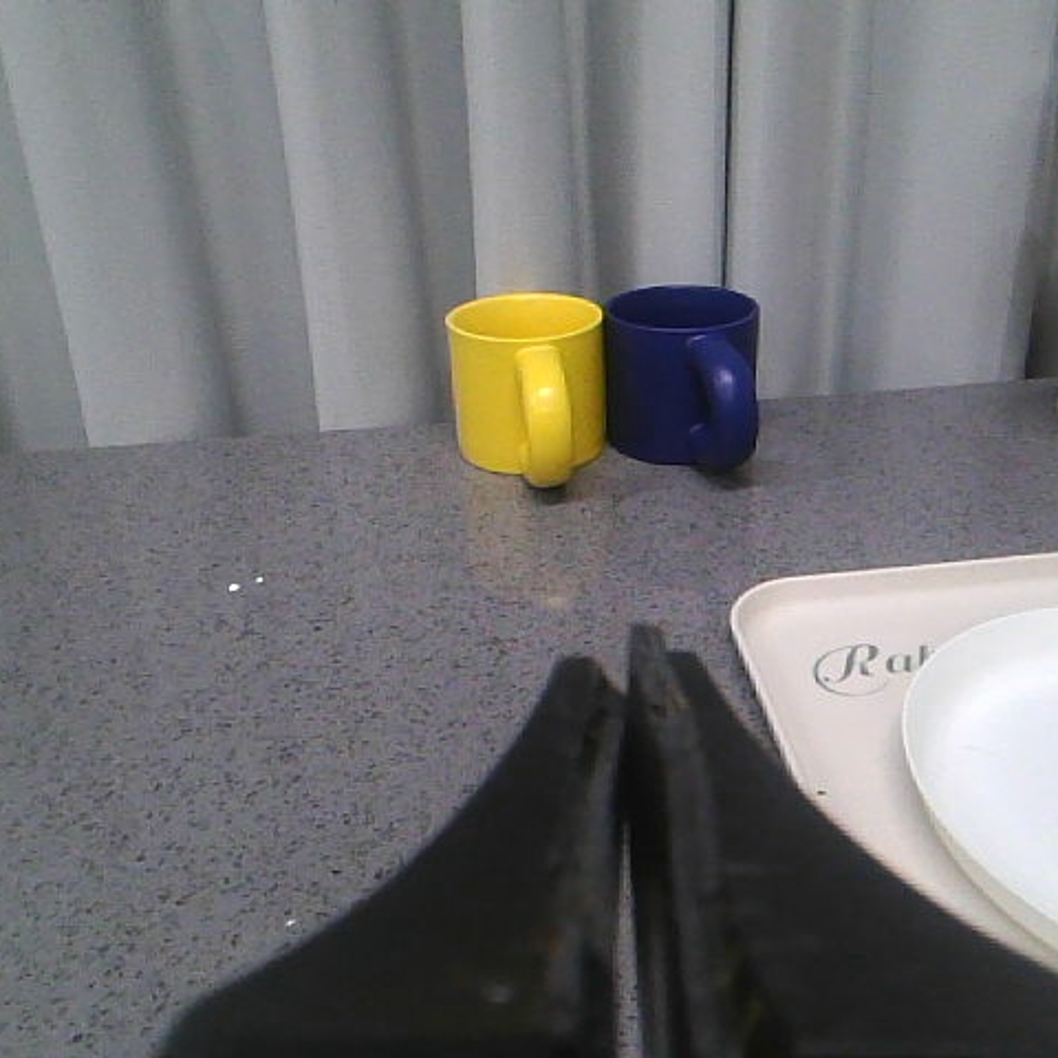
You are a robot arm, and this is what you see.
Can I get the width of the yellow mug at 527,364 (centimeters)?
8.4
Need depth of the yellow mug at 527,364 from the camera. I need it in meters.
0.562
